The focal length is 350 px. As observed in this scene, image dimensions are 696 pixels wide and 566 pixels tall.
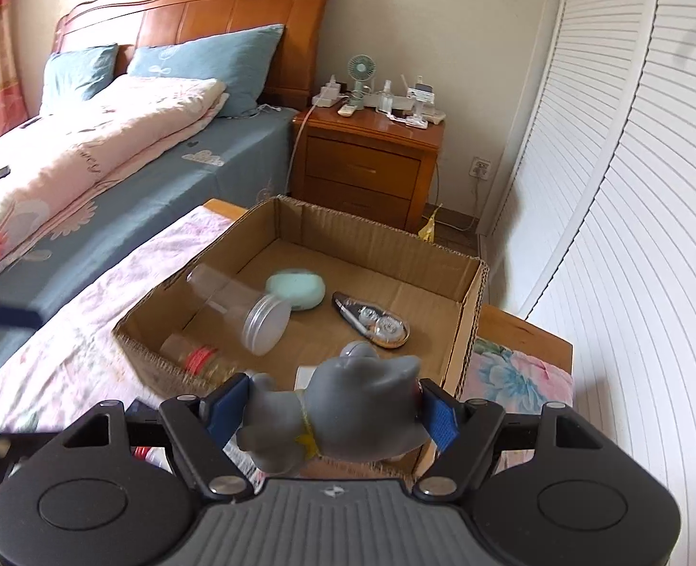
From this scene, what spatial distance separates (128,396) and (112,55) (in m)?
1.749

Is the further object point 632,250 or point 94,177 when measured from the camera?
point 94,177

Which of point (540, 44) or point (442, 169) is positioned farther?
point (442, 169)

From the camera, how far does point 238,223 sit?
0.352m

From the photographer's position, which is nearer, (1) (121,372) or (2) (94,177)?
(1) (121,372)

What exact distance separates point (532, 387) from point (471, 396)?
0.075m

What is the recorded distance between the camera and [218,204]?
1.682 feet

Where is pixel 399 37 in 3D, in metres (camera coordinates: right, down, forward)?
(0.206, -0.940, 1.118)

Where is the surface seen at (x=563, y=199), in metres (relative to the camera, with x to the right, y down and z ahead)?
(0.535, -0.212, 0.750)

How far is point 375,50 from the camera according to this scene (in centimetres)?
117.2

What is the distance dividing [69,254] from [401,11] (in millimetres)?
1322

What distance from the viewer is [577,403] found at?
1.462 ft

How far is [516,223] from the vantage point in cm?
114.1

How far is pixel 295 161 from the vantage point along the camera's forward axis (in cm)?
116.1

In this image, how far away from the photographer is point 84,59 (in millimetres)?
1142

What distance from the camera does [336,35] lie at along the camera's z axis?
115.5 cm

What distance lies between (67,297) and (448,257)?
572 mm

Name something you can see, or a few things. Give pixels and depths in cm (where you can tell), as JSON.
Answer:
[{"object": "cardboard box", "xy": [470, 307]}, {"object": "small bottle", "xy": [193, 354], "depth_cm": 24.8}, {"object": "bed", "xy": [107, 139], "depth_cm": 66.8}, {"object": "wooden nightstand", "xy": [370, 163], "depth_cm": 109.7}, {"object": "mint oval case", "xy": [296, 290], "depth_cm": 34.2}, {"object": "correction tape", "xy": [372, 321], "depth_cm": 33.8}]
